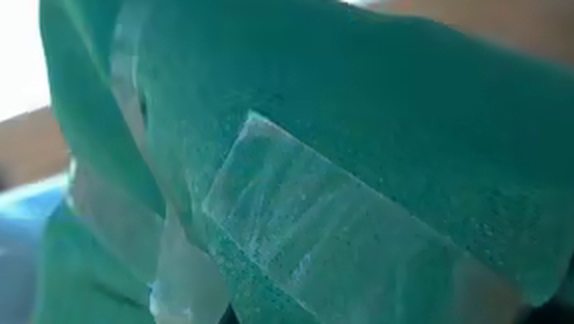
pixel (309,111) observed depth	7.3 centimetres.
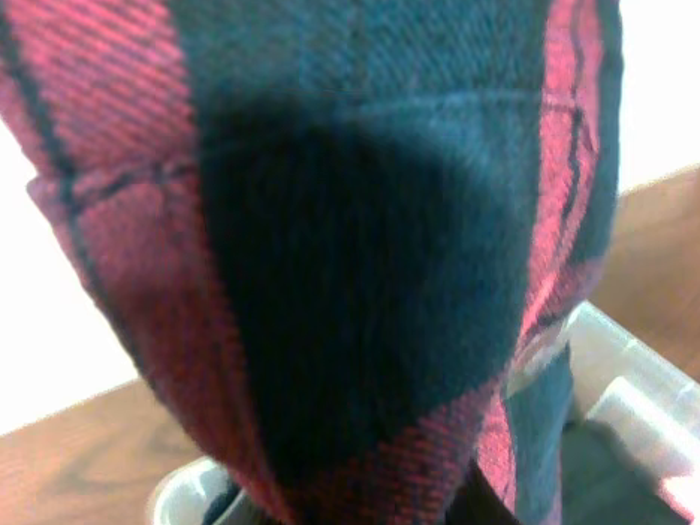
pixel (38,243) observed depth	41.9 centimetres.
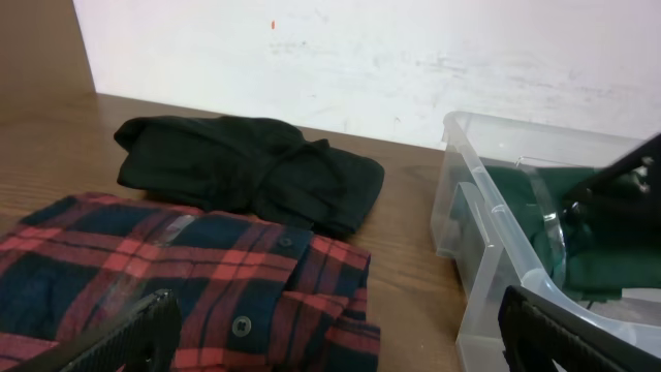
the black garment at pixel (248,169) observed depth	34.8 centimetres.
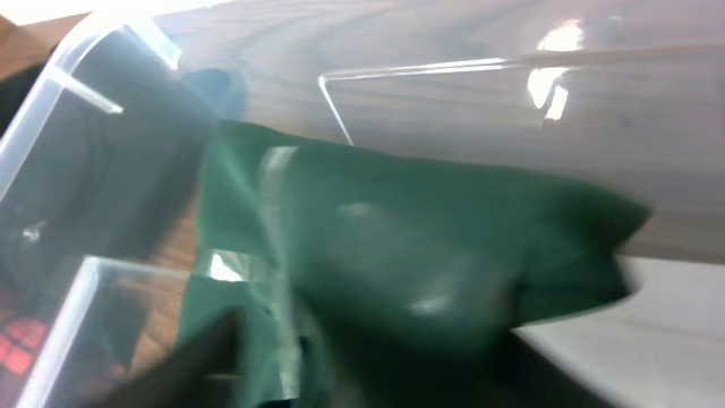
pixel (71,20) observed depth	48.9 centimetres.
